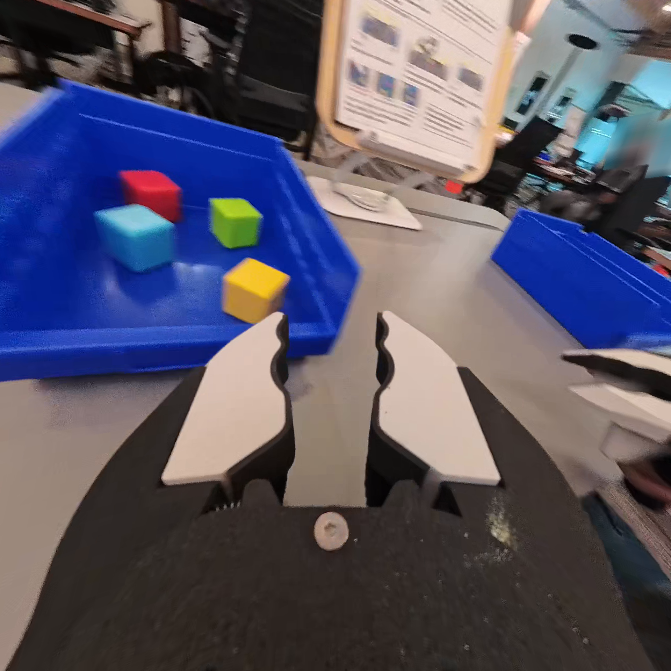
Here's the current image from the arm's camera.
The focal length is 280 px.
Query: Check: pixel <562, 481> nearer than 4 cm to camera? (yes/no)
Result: No
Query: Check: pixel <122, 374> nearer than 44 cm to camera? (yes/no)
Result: Yes
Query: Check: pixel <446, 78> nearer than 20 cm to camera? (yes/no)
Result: No
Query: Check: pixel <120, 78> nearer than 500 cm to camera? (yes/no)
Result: Yes
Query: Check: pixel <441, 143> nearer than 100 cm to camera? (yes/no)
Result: Yes
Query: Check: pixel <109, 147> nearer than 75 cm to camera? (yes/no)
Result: Yes
